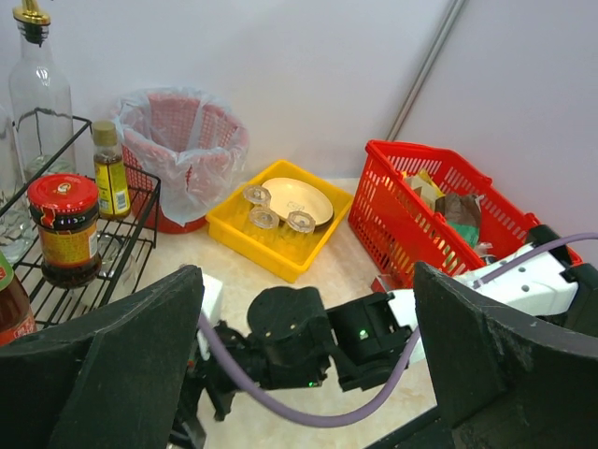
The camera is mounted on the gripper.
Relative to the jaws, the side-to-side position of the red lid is 26.5 centimeters to the left.
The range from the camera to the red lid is 39.3 centimeters.
